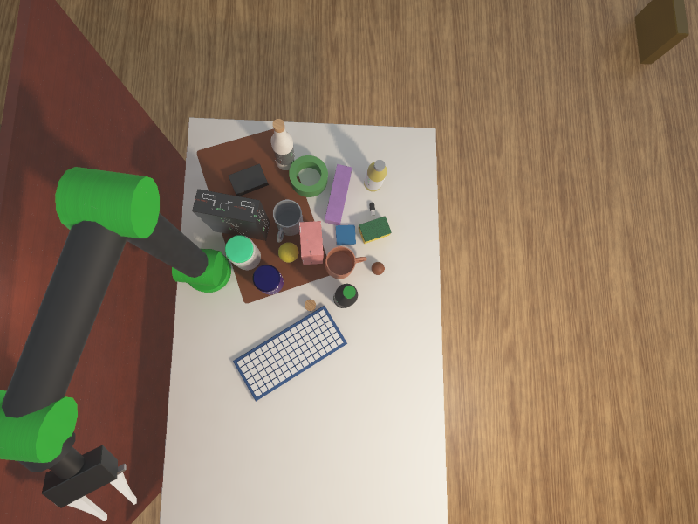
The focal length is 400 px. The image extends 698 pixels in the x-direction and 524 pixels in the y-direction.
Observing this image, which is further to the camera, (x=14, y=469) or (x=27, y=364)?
(x=14, y=469)

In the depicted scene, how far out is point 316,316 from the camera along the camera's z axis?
1149 mm

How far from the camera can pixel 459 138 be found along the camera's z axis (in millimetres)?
2072

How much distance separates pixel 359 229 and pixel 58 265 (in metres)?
0.782

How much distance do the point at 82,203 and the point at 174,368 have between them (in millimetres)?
686

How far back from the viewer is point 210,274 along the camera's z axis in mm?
1012

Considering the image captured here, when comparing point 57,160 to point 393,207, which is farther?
point 393,207

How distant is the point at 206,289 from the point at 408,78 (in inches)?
63.36

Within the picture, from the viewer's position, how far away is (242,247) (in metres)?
1.045

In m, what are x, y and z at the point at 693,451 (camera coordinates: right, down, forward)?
(1.659, 0.915, 1.913)

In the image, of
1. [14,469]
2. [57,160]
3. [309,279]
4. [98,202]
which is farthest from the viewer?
[309,279]

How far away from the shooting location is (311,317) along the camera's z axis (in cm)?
114.8

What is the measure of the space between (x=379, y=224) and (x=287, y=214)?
0.923 feet

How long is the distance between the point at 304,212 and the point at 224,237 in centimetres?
25.0

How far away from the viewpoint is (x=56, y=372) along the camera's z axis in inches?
23.10

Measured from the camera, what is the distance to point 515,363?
1912 mm

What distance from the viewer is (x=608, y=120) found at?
215.8cm

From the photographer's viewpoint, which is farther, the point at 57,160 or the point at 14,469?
the point at 57,160

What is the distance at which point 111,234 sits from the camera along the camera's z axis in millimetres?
581

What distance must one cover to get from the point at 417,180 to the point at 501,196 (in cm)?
97.0

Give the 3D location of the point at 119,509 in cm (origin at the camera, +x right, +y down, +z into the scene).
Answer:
(-63.6, 68.7, 110.2)

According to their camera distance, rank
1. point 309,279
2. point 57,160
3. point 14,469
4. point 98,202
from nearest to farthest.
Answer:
point 98,202 → point 14,469 → point 57,160 → point 309,279

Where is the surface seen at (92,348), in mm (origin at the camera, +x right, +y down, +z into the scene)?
(-616, 208, 952)
